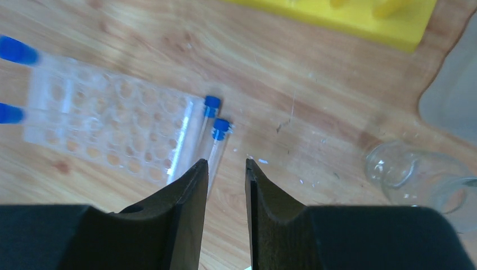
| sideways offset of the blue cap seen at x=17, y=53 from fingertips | Left 117 mm |
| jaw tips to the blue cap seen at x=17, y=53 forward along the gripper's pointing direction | 39 mm |
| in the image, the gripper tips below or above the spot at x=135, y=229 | Above |
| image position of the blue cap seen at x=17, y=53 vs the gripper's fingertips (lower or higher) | Higher |
